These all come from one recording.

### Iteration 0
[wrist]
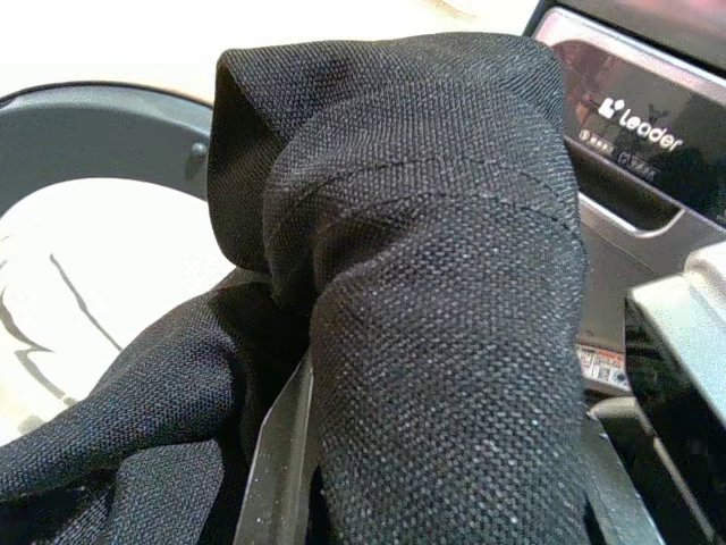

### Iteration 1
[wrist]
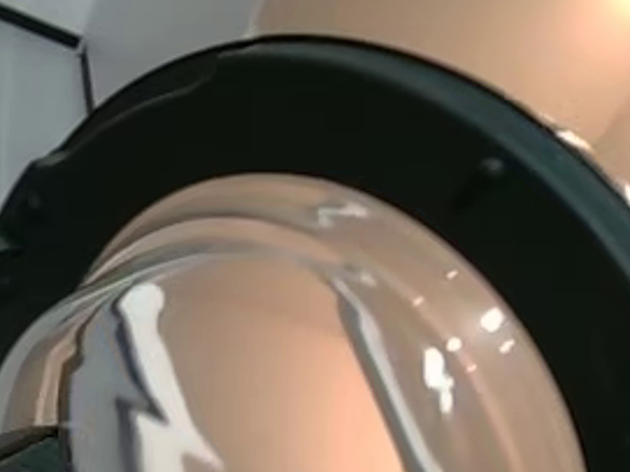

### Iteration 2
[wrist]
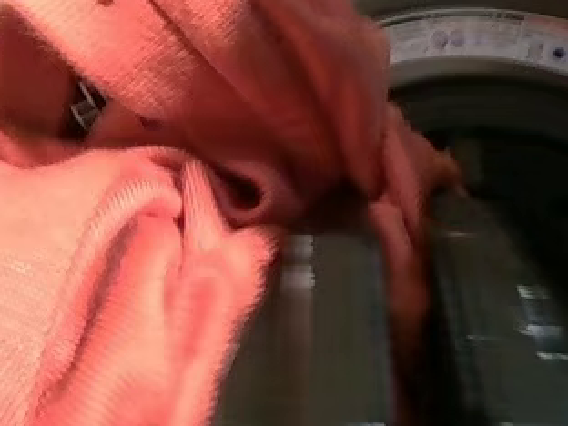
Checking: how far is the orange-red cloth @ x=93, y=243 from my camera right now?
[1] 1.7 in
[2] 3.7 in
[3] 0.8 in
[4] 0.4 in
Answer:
[2]
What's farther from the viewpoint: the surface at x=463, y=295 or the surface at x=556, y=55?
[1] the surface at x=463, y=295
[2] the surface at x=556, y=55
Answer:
[2]
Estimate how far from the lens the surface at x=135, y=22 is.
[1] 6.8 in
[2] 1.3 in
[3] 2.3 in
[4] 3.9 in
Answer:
[4]
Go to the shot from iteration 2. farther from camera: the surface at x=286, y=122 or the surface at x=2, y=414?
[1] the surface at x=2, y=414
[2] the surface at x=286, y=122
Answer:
[2]
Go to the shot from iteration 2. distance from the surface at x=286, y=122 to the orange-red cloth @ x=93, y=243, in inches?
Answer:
1.3 in.
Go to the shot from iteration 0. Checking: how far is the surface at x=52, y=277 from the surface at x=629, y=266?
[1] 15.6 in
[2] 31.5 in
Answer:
[1]
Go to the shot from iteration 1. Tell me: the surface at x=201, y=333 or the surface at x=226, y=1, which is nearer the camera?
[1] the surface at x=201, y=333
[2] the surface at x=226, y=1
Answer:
[1]
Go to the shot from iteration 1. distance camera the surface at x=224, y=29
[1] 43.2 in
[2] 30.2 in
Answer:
[1]
